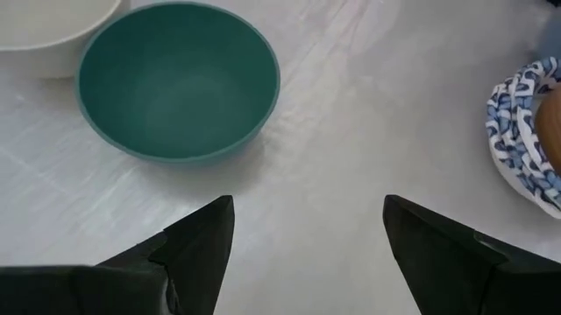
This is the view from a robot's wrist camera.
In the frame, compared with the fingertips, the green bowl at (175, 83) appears higher.
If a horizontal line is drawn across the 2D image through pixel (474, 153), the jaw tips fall below it.
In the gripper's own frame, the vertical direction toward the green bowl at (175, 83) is up.
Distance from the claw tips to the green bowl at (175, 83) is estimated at 21.6 cm.
